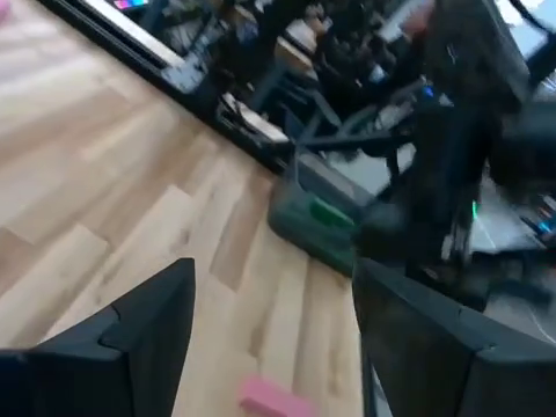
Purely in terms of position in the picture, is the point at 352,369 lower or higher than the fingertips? lower
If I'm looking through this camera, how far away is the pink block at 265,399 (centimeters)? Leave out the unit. 34.0
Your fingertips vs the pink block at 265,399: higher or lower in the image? higher
